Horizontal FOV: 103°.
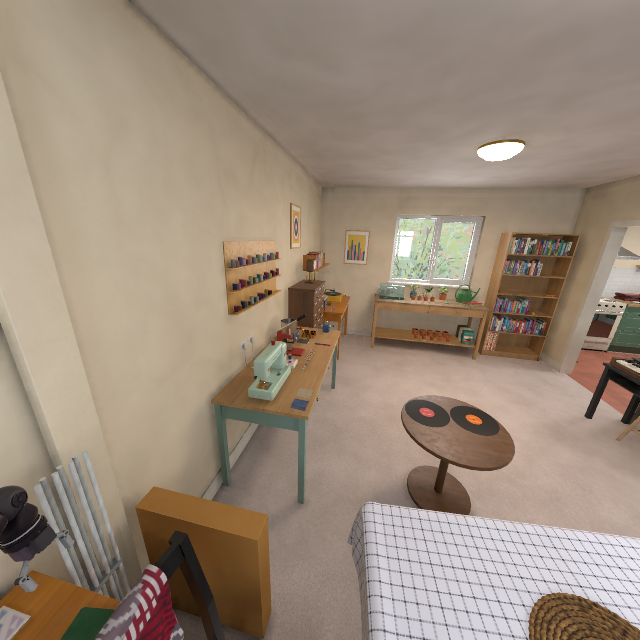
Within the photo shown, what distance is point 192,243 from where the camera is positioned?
4.552 ft

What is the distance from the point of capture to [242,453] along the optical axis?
219.8cm

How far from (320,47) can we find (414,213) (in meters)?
3.455

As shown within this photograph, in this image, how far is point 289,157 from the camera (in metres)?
2.698

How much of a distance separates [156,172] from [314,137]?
60.39 inches

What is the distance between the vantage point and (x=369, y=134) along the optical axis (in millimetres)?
2061

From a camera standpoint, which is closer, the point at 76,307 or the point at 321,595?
the point at 76,307

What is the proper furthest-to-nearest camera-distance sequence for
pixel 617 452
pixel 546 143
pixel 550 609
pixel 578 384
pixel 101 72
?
pixel 578 384, pixel 617 452, pixel 546 143, pixel 101 72, pixel 550 609

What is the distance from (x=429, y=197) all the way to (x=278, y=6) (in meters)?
3.747

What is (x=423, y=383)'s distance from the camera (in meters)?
3.379

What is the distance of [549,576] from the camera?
0.845 m

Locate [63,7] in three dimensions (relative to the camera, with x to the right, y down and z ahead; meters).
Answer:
(-0.762, -0.928, 0.757)

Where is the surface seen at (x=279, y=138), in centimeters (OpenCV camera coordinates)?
(-35.2, -157.9, 221.7)

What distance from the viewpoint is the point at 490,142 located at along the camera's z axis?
212.3 centimetres

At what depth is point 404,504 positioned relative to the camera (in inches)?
71.82

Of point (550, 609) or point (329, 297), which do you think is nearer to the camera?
point (550, 609)

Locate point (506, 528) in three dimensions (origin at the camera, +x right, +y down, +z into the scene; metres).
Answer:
(0.716, 0.800, 0.978)

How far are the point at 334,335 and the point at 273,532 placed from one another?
175.7cm

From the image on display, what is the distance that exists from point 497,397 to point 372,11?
3624 mm

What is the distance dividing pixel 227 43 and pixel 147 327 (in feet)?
4.313

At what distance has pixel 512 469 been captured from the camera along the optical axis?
214.0 cm

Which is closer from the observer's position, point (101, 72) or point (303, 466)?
point (101, 72)

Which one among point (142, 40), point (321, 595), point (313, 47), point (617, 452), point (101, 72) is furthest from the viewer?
point (617, 452)
